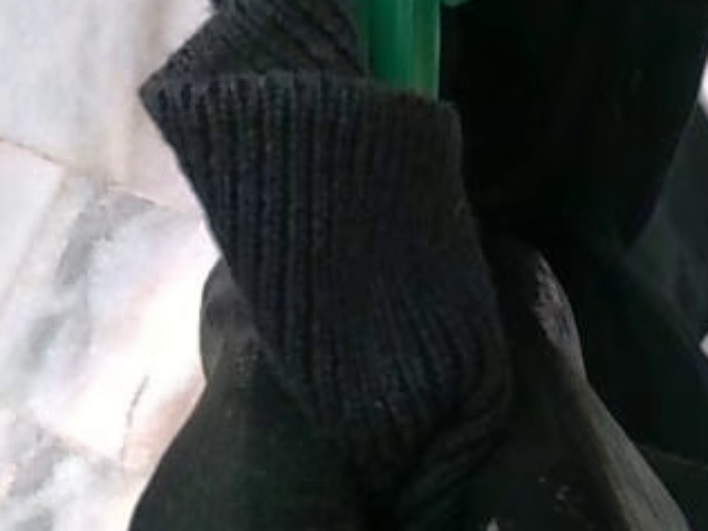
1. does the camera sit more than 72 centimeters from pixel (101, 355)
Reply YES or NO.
YES
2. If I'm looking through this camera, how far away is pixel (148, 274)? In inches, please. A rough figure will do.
35 inches
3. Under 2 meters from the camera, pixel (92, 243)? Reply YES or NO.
YES
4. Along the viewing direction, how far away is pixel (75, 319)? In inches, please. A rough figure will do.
36 inches
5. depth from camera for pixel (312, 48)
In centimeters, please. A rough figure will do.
6 centimeters
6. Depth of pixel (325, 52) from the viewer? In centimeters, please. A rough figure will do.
6 centimeters
